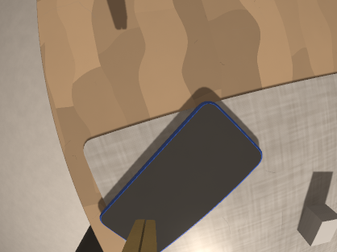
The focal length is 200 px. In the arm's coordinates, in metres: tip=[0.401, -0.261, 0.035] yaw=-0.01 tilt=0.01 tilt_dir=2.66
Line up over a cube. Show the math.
Cube: at (318, 224)
Going straight down, the gripper lands at: (156, 168)
Offset right in the picture ~ 0.168 m
Offset up in the picture ~ -0.058 m
Picture right, in the arm's axes = (cos(yaw), sin(yaw)) = (cos(-0.01), sin(-0.01)) = (1.000, -0.010)
Picture up, in the arm's axes = (-sin(yaw), cos(yaw)) = (0.010, 1.000)
Move = offset right * picture right + offset up * picture up = 0.168 * (1.000, -0.010) + (-0.058) * (0.010, 1.000) = (0.167, -0.060) m
Target = tip + move = (0.401, -0.261) + (0.167, -0.060) = (0.568, -0.321) m
Length of the move = sqrt(0.167**2 + (-0.060)**2) = 0.177 m
Lined up to begin with (within 0.02 m)? 0.177 >= 0.02, so no
